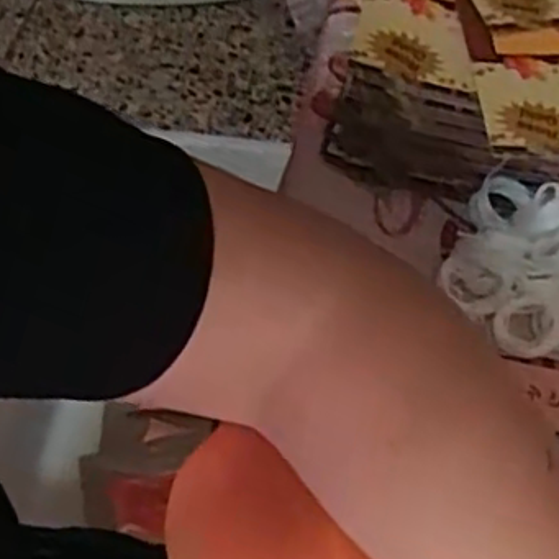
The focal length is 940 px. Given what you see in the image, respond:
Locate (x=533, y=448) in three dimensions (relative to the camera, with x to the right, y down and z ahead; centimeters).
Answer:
(8.2, 5.4, 29.6)

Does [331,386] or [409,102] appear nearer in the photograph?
[331,386]

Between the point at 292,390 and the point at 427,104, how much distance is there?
0.493ft

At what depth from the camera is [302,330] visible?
29.4cm

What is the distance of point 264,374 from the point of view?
300 millimetres

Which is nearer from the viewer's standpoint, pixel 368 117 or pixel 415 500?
pixel 415 500

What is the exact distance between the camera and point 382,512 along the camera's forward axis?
0.31 metres

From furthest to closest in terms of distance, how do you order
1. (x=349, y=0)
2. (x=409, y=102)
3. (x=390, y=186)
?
(x=349, y=0) → (x=390, y=186) → (x=409, y=102)

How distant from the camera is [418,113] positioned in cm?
39.0

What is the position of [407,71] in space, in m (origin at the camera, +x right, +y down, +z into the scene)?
(0.054, -0.088, 0.393)

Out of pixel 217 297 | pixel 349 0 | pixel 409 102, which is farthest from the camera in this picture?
pixel 349 0

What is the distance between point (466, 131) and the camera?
39.0 centimetres

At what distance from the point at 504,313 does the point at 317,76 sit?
0.17 meters

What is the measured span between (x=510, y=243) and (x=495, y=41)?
88 mm

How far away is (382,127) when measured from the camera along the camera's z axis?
1.337 feet

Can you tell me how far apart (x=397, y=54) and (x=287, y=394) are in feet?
0.56

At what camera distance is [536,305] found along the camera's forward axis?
39.4 centimetres

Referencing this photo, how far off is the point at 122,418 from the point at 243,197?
2.652 ft

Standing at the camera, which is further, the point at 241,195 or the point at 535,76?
the point at 535,76

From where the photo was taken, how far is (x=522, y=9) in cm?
40.5

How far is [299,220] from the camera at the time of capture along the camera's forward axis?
1.025 feet

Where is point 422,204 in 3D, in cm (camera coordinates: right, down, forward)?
(6.7, -3.5, 43.5)

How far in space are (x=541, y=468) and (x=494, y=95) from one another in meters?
0.16
